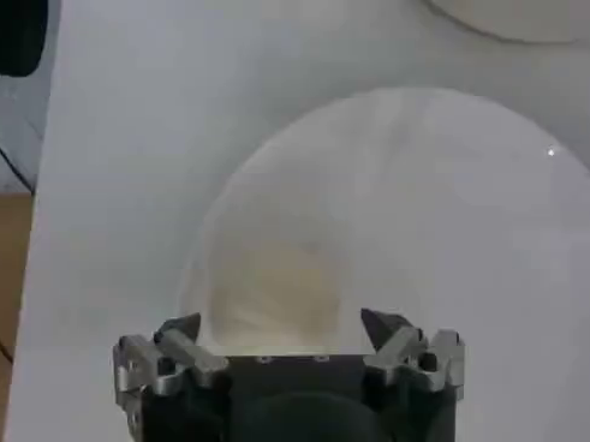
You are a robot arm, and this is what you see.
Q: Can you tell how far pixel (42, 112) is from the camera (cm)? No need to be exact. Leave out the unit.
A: 70
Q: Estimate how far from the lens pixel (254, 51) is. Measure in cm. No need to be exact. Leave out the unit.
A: 25
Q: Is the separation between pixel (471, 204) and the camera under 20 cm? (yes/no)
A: No
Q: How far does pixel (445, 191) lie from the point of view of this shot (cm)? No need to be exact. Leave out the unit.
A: 27
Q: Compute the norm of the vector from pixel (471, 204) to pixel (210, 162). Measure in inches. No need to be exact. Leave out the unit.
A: 7
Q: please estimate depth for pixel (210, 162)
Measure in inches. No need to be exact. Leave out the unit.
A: 10
